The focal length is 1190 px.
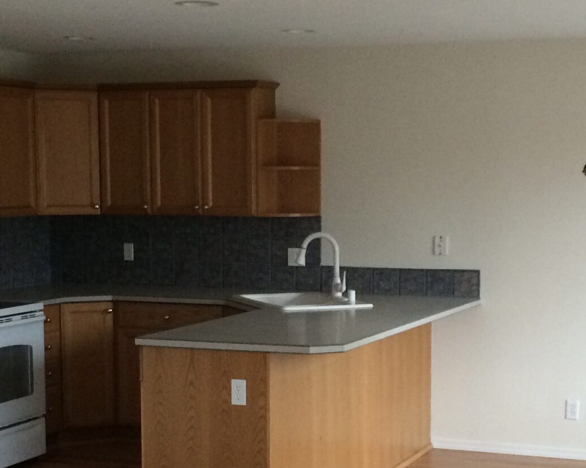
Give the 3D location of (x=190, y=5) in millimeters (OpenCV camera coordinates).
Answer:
(-429, -967, 5217)

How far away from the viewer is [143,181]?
7196 millimetres

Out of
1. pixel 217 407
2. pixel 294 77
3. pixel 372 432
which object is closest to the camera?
pixel 217 407

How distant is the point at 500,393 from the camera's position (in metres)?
6.58

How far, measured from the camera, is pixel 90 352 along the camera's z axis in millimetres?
6941

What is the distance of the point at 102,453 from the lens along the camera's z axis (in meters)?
6.70

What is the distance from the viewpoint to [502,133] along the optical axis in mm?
6516

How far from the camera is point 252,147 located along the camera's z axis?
690 centimetres

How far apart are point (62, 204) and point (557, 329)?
119 inches

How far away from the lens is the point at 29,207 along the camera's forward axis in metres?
7.09

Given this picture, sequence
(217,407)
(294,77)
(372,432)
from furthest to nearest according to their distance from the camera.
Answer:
(294,77)
(372,432)
(217,407)

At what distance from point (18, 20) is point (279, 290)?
2205 mm

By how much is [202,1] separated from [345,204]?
6.98 ft

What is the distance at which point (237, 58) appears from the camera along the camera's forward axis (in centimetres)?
716

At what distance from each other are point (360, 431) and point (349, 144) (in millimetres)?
1880

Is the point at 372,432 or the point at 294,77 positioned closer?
the point at 372,432

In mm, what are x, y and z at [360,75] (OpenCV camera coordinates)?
(392, -899, 6858)

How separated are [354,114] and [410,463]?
79.5 inches

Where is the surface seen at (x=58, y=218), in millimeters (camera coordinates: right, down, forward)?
(-1503, -92, 7812)

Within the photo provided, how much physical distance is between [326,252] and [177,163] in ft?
3.36

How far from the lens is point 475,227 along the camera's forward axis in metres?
6.60

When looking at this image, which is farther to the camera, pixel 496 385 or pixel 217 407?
pixel 496 385
